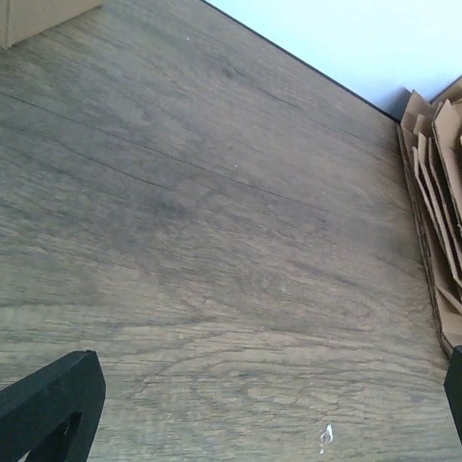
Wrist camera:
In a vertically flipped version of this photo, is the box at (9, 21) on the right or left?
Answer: left
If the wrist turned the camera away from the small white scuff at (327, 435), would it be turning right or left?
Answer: left
